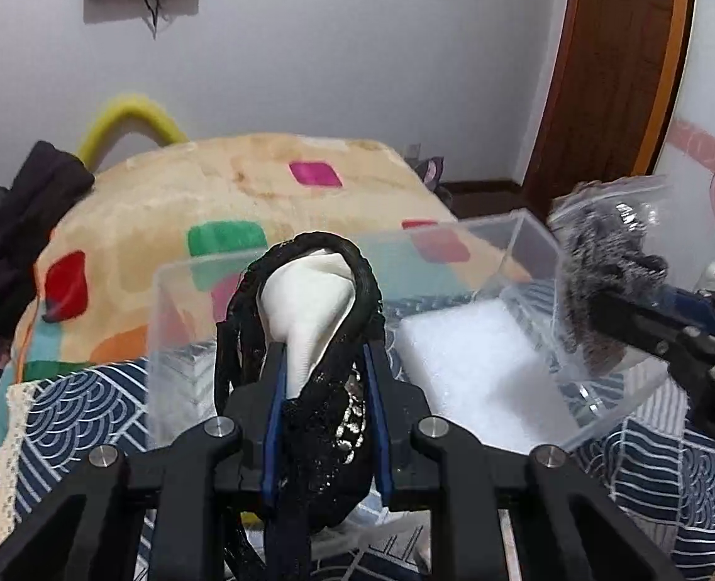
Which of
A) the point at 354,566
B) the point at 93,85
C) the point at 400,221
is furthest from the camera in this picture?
the point at 93,85

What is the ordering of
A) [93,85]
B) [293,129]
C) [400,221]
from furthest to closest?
1. [293,129]
2. [93,85]
3. [400,221]

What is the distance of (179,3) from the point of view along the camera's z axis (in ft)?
3.07

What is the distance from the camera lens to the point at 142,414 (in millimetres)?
198

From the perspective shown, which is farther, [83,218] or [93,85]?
[93,85]

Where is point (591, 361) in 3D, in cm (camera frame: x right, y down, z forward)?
(10.6, 3.4, 15.0)

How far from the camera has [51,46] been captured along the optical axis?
0.79m

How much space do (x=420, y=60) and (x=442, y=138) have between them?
17.83 inches

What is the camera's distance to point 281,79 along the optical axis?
4.273 feet

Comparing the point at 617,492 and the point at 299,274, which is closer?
the point at 299,274

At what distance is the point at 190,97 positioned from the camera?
1188mm

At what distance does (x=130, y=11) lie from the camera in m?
0.87

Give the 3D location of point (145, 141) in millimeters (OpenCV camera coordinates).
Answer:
(-780, -542, 1197)

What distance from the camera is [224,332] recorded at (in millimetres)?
142

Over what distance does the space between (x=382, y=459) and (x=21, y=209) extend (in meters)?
0.75

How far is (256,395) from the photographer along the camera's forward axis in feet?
0.32

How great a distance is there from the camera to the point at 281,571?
0.248 feet

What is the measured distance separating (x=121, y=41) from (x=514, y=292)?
1.39 meters

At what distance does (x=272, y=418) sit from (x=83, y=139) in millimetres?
1497

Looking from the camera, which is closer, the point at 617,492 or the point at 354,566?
the point at 354,566

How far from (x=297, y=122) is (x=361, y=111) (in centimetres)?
29.5

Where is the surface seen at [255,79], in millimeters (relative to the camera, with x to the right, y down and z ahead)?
(-374, -786, 1258)

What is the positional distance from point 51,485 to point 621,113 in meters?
2.24
